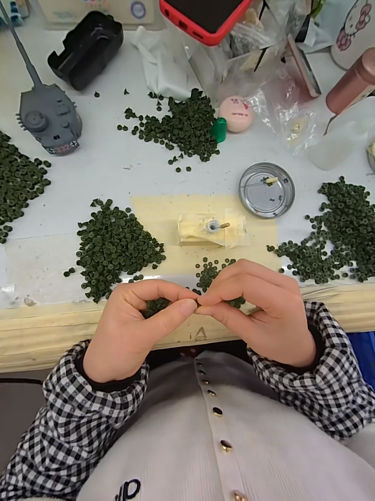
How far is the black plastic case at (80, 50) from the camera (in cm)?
29.2
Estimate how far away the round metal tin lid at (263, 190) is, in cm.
30.0
